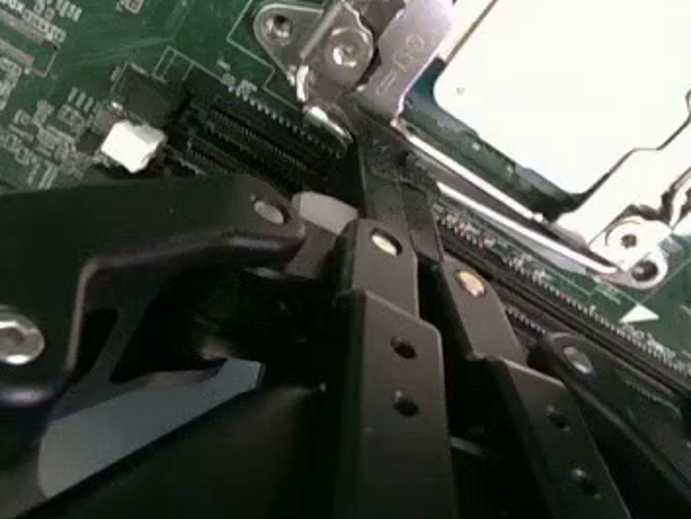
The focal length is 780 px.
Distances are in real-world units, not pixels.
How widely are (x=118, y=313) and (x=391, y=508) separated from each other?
0.041 metres

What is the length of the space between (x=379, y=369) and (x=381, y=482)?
0.057 ft

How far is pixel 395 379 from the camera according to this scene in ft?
0.284

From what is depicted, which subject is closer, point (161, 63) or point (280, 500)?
point (280, 500)

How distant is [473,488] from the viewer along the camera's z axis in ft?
0.285

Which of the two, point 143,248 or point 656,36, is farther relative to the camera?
point 656,36

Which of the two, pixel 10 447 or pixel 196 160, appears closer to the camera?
pixel 10 447

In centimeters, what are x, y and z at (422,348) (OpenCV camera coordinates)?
(0.9, 1.1, 9.6)

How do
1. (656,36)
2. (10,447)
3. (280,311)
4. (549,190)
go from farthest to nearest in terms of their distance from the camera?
(549,190) → (656,36) → (280,311) → (10,447)

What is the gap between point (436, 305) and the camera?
0.119m

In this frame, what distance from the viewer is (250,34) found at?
0.474 feet

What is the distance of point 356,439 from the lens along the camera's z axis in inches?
2.94

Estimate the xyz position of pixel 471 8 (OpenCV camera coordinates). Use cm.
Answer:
(2.2, -4.4, 13.5)

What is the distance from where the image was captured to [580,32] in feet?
0.441

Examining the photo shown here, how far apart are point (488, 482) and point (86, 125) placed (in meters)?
0.110

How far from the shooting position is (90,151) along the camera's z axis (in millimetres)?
159

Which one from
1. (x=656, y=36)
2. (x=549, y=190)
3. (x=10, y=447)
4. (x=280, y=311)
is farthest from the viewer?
(x=549, y=190)

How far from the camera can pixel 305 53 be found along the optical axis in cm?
14.2

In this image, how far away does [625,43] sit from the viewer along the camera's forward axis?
0.445 ft

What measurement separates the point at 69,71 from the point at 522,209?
94 mm

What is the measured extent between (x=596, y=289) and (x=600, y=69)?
0.180ft

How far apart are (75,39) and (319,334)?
8.3 centimetres

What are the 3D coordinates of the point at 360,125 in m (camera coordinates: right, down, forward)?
(0.003, -0.026, 0.149)
